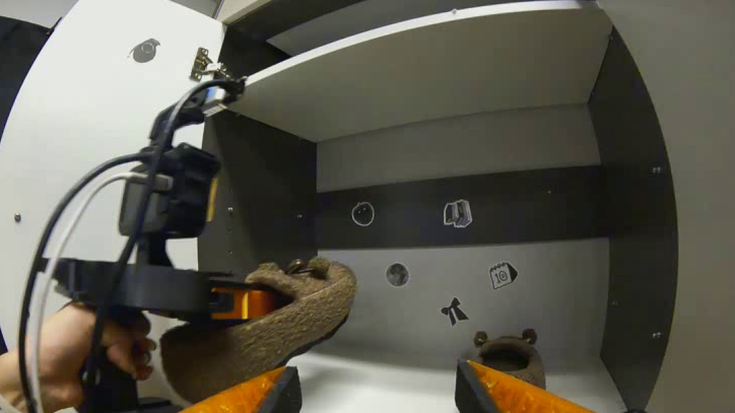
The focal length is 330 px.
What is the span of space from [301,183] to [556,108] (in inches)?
18.27

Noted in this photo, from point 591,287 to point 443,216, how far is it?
0.265 meters

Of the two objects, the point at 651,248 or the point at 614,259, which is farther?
the point at 614,259

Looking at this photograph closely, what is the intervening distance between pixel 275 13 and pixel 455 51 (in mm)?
296

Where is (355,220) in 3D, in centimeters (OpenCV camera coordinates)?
(-2.0, 2.8, 56.9)

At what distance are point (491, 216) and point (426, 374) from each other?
285 mm

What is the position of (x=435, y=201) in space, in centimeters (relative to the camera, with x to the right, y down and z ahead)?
(10.7, -1.0, 50.8)

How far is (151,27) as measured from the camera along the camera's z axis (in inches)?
11.51

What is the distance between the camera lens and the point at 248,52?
0.461 metres

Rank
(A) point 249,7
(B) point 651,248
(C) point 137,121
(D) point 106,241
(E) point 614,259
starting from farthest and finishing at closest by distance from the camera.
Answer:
(A) point 249,7, (E) point 614,259, (C) point 137,121, (D) point 106,241, (B) point 651,248

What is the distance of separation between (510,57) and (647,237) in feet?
0.885

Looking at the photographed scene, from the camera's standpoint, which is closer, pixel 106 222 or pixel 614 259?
pixel 106 222

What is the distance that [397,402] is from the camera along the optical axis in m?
0.329

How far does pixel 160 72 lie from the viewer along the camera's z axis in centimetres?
31.8

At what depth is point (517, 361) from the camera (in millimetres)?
307

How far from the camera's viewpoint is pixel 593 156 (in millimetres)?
396

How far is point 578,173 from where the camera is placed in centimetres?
40.7

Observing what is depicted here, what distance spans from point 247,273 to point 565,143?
1.727 ft

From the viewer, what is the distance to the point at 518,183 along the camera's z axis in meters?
0.450

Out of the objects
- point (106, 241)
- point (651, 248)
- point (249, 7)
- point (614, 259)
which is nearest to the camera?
point (651, 248)

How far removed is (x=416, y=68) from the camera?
0.359 meters

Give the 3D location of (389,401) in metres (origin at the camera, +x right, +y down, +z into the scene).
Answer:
(0.026, 0.273, 0.334)

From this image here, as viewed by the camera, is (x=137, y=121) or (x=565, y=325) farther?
(x=565, y=325)
